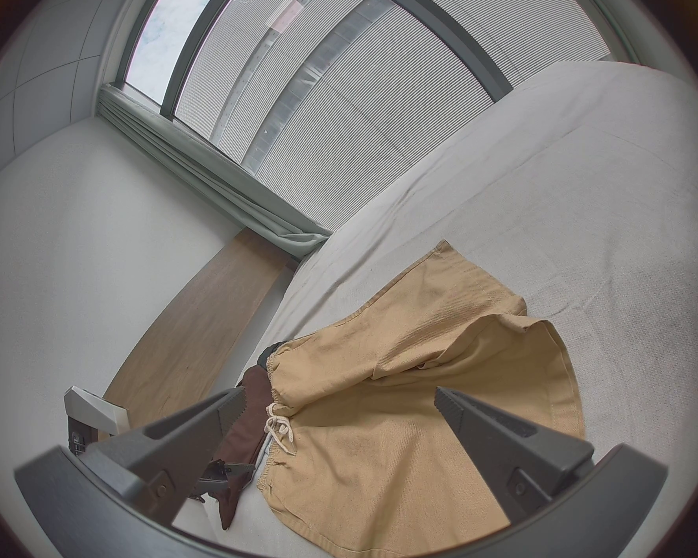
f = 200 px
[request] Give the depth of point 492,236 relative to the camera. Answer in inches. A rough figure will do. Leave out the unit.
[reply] 11
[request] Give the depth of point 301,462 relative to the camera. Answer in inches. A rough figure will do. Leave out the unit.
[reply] 10
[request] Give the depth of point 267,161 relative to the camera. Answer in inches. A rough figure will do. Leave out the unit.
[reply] 45
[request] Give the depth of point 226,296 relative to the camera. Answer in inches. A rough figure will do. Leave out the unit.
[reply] 39
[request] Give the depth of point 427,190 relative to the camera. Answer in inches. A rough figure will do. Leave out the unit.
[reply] 22
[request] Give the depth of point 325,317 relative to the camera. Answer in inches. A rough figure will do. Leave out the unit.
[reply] 21
